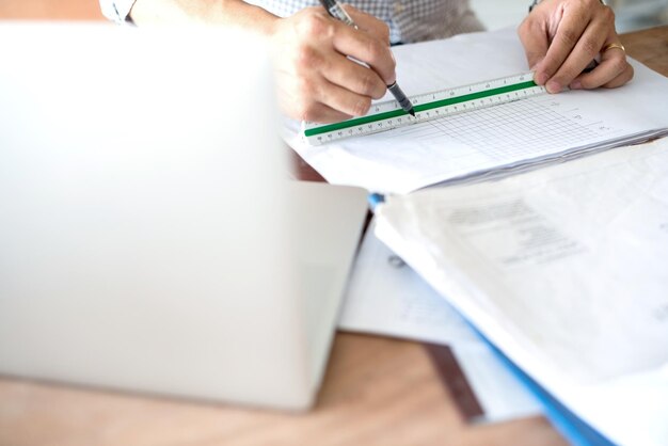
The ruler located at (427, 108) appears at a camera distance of 88.0 cm.
